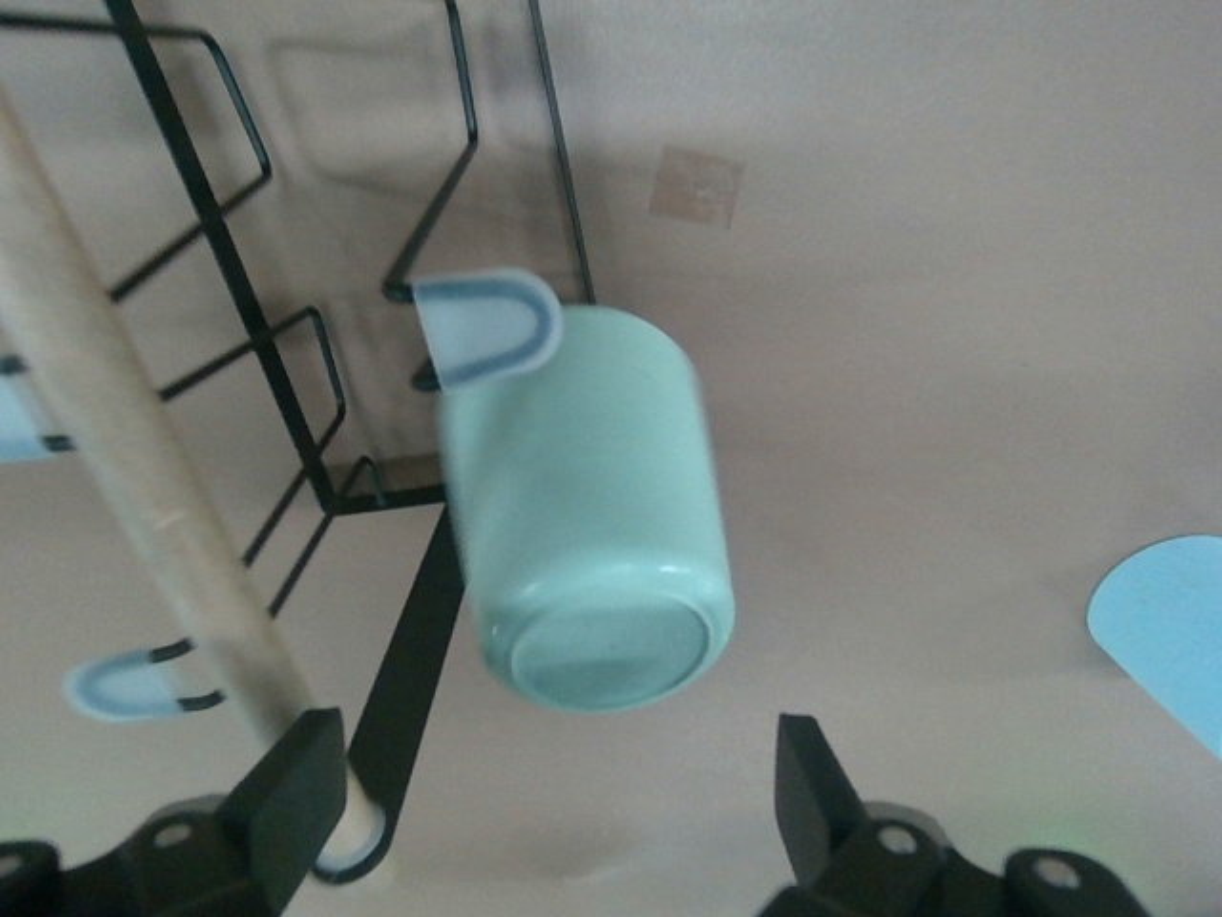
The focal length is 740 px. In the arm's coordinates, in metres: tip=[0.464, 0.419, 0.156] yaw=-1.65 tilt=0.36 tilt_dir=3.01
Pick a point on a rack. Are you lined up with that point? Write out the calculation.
Rack: at (392, 721)
Where the gripper would land: (570, 695)
Offset right in the image ≈ -0.047 m
Offset up in the image ≈ -0.016 m
Image right, in the arm's axes = (cos(yaw), sin(yaw)) = (cos(-1.65), sin(-1.65)) = (-0.079, -0.997)
Image up, in the arm's axes = (-sin(yaw), cos(yaw)) = (0.997, -0.079)
Move = offset right · image right + offset up · image up = -0.047 · (-0.079, -0.997) + (-0.016) · (0.997, -0.079) = (-0.012, 0.048) m
Goal = tip + move = (0.464, 0.419) + (-0.012, 0.048) = (0.452, 0.467) m
Length of the move = √((-0.012)² + 0.048²) = 0.049 m
Lined up (within 0.02 m)? 0.049 ≥ 0.02, so no
